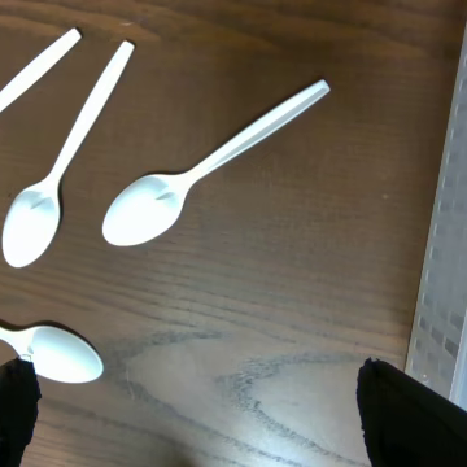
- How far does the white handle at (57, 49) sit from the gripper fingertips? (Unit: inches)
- 10.0 in
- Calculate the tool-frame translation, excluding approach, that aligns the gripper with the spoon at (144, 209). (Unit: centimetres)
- 3.1 cm to the left and 3.4 cm down
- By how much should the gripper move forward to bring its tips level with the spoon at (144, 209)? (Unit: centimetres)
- 18.2 cm
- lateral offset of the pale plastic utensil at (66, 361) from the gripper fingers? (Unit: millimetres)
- 87 mm to the left
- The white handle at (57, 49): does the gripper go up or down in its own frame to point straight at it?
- up
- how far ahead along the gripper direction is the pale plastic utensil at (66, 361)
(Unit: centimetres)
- 15.2 cm
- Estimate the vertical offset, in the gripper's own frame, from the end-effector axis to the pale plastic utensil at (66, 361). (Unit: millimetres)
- 135 mm down
